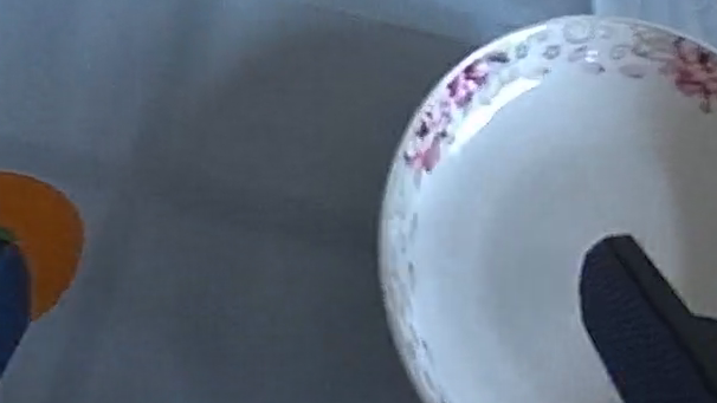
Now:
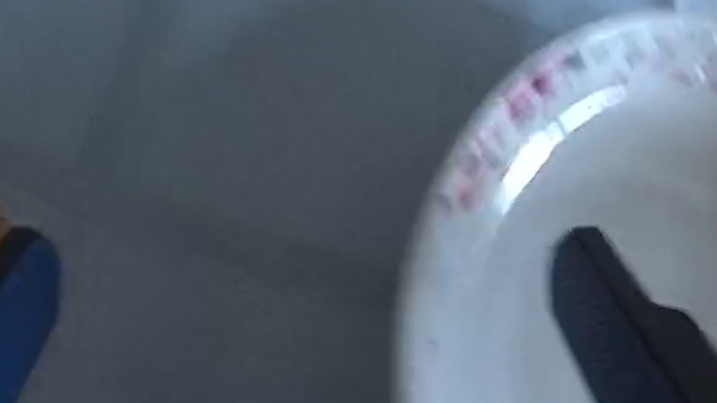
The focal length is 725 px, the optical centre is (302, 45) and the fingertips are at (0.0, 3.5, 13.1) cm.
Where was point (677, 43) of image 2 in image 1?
[587, 38]
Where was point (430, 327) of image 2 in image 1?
[408, 262]
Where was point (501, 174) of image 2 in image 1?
[452, 145]
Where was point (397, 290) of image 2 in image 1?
[380, 240]
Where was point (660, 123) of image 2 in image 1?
[585, 104]
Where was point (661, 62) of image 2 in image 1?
[576, 53]
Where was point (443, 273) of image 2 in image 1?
[414, 219]
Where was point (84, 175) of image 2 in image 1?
[135, 176]
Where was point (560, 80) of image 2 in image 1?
[489, 72]
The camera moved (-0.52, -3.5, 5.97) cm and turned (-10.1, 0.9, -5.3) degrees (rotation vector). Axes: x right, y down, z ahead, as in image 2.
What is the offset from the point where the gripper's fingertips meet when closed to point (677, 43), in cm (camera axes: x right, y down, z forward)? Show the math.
In image 1: (587, 38)
Lens distortion: large, but it mostly cancels out here
With the camera's turn undone = (587, 38) rotated by (10.1, -0.9, 5.3) degrees = (583, -64)
Disparity in y = -64 − 43 = -107 px
Pixels from centre = -64 − 45 = -109 px
Depth = (focal length × move down − pixels from centre × move ahead) ÷ disparity = (725 × (-3.5) − (-109) × 5.97) ÷ (-107) = (-2537.5 − (-650.73)) ÷ (-107) = -1886.77 ÷ (-107) = 17.6 cm
Right of the camera ≈ 10.0 cm
Down from the camera ≈ -0.1 cm
From the fingertips = (right, down, depth) − fingertips = (10.0, -0.1, 17.6) − (0.0, 3.5, 13.1) = (10.0, -3.6, 4.5) cm
Would the fingertips close on that exact spot? no
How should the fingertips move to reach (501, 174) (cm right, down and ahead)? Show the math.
In image 1: (452, 145)
Lens distortion: small
With the camera's turn undone = (452, 145) rotated by (10.1, -0.9, 5.3) degrees = (435, 29)
Disparity in y = 29 − 174 = -145 px
Pixels from centre = 29 − 45 = -16 px
Depth = (focal length × move down − pixels from centre × move ahead) ÷ disparity = (725 × (-3.5) − (-16) × 5.97) ÷ (-145) = (-2537.5 − (-95.52)) ÷ (-145) = -2441.98 ÷ (-145) = 16.8 cm
Right of the camera ≈ 4.8 cm
Down from the camera ≈ 3.1 cm
From the fingertips = (right, down, depth) − fingertips = (4.8, 3.1, 16.8) − (0.0, 3.5, 13.1) = (4.8, -0.4, 3.7) cm
Would the fingertips close on that exact spot? no
